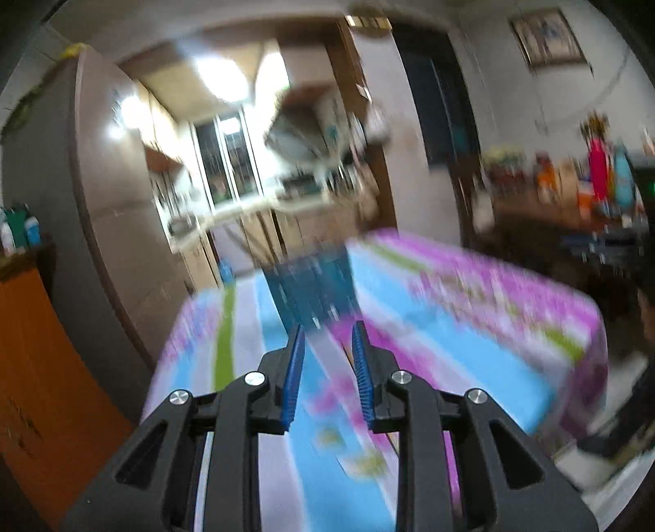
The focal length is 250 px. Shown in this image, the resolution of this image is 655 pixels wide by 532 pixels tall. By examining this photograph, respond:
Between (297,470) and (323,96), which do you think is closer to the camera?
(297,470)

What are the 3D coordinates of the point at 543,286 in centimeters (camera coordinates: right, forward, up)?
(42.5, 36.4, -3.0)

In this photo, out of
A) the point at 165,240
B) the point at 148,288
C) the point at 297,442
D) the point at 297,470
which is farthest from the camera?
the point at 165,240

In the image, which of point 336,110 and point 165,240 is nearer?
point 165,240

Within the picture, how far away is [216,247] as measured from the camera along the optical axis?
2819 millimetres

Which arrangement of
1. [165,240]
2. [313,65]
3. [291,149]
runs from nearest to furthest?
[165,240], [313,65], [291,149]

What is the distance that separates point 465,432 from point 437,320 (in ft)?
1.214

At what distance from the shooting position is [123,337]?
60.3cm

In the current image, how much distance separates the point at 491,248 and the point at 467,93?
4.842 feet

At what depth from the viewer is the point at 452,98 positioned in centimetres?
157.2

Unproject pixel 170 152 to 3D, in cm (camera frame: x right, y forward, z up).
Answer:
(-167.3, 205.9, 126.1)

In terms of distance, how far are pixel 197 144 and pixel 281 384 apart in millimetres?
3726

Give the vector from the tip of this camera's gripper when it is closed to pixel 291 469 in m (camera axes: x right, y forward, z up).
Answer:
(-0.040, 0.077, -0.180)

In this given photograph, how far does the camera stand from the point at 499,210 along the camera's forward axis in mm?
884

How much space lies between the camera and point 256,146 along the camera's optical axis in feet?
10.154

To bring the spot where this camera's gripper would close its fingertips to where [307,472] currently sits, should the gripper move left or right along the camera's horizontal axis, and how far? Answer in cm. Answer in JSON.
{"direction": "left", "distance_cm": 2.3}

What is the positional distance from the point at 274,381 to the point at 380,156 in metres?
1.574

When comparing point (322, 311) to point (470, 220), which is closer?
point (322, 311)

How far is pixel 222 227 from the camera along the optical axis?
2.787 m

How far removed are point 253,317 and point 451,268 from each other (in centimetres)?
47.0

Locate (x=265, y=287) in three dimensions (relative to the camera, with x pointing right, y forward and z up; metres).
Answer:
(-0.179, 0.701, -0.045)

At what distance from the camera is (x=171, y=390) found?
352mm

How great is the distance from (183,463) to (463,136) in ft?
7.812

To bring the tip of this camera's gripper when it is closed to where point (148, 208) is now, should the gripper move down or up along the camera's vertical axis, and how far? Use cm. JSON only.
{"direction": "up", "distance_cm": 31.6}

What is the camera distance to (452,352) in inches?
12.36

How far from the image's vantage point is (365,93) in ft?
4.065

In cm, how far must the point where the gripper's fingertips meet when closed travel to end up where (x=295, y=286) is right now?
27.7
